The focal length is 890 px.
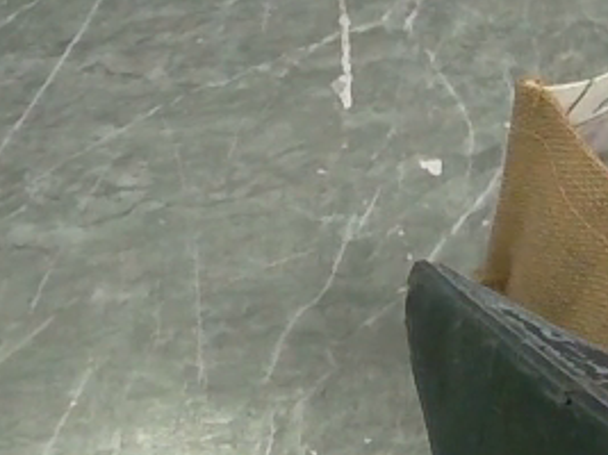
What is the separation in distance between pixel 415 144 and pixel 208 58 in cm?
15.0

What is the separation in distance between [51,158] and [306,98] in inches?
6.50

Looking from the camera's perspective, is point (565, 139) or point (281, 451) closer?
point (565, 139)

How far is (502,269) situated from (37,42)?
35.0 cm

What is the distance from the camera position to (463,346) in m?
0.13

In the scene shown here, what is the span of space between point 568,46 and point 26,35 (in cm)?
36.0

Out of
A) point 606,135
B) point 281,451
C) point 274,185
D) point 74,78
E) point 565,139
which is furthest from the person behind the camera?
point 74,78

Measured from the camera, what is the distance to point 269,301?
1.607 feet

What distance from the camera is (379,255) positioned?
0.50 m

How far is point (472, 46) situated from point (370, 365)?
0.23 meters

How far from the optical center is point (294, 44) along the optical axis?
586 mm

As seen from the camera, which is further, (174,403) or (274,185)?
(274,185)

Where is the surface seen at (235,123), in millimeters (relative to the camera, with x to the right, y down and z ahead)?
(-43, -65, 554)

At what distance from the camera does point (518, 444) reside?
0.12 metres

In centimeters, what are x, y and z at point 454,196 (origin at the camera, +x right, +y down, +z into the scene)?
(8.3, -1.8, 52.0)

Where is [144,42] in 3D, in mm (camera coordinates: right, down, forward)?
(-109, -127, 596)

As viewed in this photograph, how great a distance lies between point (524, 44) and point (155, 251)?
0.27 meters

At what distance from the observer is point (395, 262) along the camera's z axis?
0.50 m

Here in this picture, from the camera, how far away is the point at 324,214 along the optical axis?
517 millimetres

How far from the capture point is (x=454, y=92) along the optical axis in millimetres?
558

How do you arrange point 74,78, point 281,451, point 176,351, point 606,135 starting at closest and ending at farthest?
point 606,135 → point 281,451 → point 176,351 → point 74,78

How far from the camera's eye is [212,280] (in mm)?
498

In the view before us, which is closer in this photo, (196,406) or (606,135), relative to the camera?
(606,135)
